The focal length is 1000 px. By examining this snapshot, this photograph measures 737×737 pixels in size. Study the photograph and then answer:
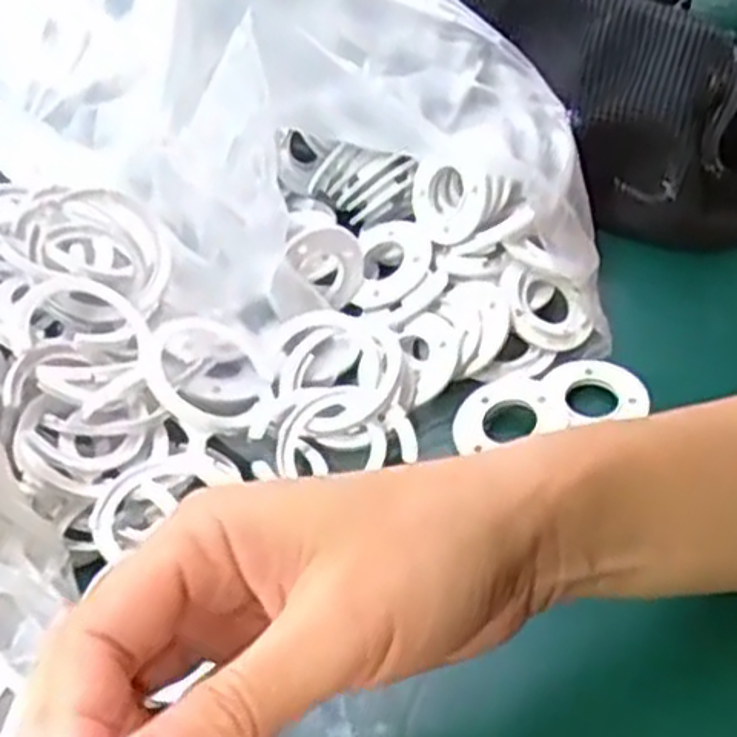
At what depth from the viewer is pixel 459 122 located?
17.69 inches

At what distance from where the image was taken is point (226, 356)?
414mm

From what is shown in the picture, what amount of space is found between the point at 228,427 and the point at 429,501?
0.532 ft

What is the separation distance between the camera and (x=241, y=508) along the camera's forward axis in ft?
0.800

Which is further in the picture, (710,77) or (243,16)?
(710,77)

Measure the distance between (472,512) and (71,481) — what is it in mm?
176

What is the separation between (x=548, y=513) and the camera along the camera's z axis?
0.250 metres

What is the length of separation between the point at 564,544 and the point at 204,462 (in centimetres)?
15.1

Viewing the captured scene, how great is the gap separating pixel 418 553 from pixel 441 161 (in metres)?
0.254

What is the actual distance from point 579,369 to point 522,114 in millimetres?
120

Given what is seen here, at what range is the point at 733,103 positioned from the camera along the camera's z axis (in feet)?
1.520

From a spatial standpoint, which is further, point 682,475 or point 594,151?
point 594,151

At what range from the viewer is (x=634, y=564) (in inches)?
10.77

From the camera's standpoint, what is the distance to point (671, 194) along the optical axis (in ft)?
1.529

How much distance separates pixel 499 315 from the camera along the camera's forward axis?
0.416 metres

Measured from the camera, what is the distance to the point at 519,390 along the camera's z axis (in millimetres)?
399

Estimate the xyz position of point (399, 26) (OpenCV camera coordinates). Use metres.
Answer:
(0.015, -0.154, 0.452)

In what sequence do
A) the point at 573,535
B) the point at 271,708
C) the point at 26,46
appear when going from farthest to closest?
1. the point at 26,46
2. the point at 573,535
3. the point at 271,708

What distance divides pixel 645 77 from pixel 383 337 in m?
0.207

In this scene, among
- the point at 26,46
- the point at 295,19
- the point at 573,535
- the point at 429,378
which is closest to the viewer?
the point at 573,535

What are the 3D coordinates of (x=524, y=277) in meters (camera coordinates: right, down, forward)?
(0.067, -0.039, 0.426)

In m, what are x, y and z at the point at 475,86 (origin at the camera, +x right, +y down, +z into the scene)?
(0.048, -0.125, 0.443)

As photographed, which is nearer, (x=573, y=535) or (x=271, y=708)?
(x=271, y=708)
